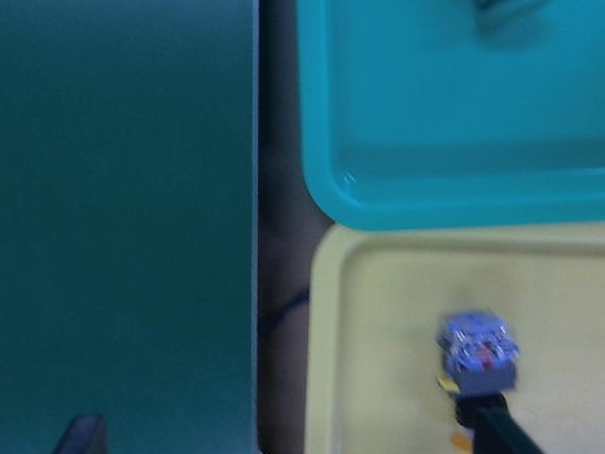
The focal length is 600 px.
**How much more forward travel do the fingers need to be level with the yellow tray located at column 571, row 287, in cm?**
The yellow tray is 18.6 cm ahead.

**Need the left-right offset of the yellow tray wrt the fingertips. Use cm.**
For the yellow tray: 17.8 cm to the right.

